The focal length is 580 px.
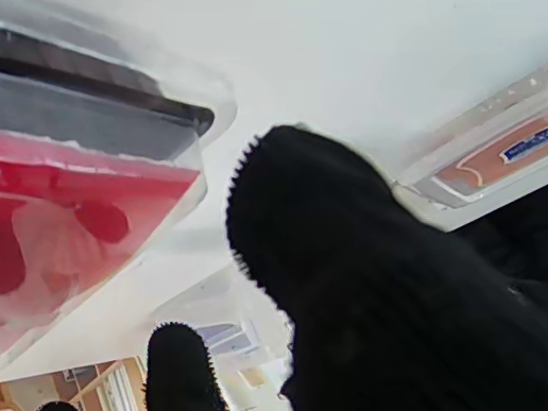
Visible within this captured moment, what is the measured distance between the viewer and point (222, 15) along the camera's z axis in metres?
0.185

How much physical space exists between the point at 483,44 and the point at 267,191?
24.3cm

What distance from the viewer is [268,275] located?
0.084 m

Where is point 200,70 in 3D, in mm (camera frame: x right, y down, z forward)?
(-26, -46, 205)

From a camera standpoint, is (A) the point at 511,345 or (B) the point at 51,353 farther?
(B) the point at 51,353

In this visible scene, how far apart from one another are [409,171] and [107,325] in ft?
0.859

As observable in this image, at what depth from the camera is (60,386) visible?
2.177 feet

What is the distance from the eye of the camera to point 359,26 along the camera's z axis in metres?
0.232

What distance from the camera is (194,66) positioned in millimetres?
201

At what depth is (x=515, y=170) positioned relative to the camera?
517mm

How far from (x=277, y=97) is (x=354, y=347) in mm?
192

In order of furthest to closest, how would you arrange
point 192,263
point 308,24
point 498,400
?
point 192,263 > point 308,24 > point 498,400

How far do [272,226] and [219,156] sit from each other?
192 millimetres

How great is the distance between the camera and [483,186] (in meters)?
0.522

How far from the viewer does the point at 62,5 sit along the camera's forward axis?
0.146 meters

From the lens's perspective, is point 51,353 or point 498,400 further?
point 51,353

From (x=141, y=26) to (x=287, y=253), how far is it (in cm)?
11.3

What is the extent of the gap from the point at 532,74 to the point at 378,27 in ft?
0.524

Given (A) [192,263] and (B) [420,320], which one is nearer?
(B) [420,320]

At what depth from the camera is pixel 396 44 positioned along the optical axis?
10.26 inches

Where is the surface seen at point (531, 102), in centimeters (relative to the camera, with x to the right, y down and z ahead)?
(13.2, -5.3, 37.5)

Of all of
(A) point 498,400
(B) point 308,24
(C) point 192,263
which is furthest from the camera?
(C) point 192,263

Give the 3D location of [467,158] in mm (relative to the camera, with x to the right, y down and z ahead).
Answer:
(111, -26, 408)
